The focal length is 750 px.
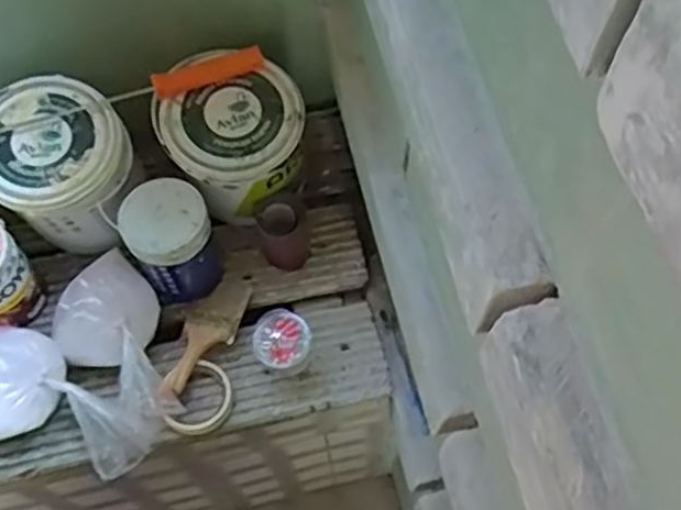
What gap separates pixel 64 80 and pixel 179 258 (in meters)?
0.286

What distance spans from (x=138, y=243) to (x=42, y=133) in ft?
0.591

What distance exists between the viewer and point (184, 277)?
105.3 centimetres

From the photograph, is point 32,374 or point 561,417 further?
point 32,374

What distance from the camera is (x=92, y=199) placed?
3.144 feet

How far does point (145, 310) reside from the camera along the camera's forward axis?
102.5 cm

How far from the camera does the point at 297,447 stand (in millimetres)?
1164

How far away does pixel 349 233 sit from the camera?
44.33 inches

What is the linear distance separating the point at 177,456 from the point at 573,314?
73.2 cm

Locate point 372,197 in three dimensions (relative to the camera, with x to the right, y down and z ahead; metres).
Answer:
(0.038, -0.068, 0.887)

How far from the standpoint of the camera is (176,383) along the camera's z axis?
1005 mm

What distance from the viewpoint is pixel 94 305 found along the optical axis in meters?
0.982

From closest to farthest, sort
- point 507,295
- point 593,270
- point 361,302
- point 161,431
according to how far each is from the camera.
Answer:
1. point 593,270
2. point 507,295
3. point 161,431
4. point 361,302

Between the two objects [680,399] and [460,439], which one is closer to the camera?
[680,399]

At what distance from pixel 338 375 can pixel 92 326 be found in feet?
1.068

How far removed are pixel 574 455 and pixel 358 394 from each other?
1.968ft

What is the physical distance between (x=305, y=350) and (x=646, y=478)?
0.606 meters

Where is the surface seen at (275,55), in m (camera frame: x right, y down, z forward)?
(-0.094, -0.291, 1.103)

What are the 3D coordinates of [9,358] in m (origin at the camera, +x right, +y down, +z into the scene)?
(-0.408, 0.128, 0.955)

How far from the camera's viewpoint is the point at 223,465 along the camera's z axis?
1117mm

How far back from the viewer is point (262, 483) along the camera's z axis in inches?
51.82

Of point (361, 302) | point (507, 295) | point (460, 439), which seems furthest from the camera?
point (361, 302)

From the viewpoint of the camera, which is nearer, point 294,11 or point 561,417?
point 561,417
